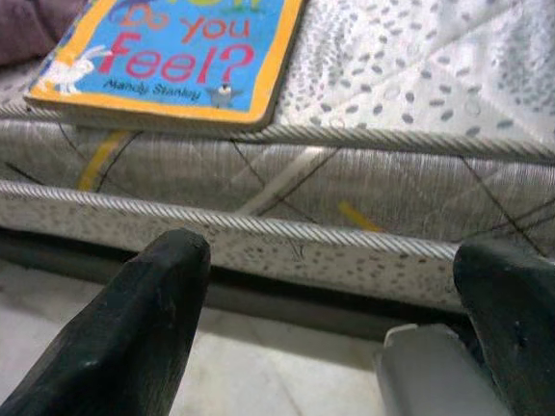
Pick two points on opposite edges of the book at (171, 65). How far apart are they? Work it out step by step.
True size ≈ 17.2 cm
Endpoints: (44, 65), (284, 65)
Size in pixels = 284 - 44 = 240 px
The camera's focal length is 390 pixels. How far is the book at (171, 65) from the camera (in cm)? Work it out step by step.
Distance from the camera = focal length × true size / size in pixels = 390 × 17.2 / 240 = 27.9 cm
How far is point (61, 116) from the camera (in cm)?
27.4
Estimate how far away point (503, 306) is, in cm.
7.8
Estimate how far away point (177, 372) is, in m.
0.080
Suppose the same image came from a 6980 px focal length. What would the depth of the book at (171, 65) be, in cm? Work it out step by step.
Distance from the camera = focal length × true size / size in pixels = 6980 × 17.2 / 240 = 500.2 cm
